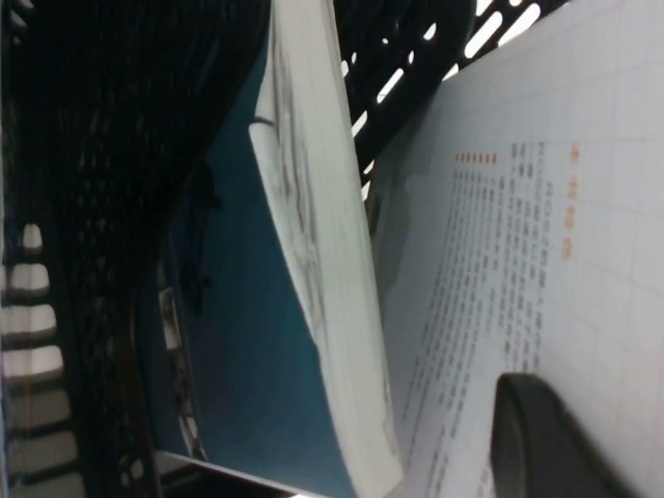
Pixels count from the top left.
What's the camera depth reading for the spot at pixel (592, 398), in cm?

9.4 cm

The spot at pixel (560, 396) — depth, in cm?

10.3 cm

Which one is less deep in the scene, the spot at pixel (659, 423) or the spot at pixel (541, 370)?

The spot at pixel (659, 423)

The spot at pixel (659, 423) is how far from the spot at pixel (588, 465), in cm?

1.1 cm

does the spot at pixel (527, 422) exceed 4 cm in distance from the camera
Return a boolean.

True

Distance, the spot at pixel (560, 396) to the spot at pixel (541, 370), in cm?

1.0 cm

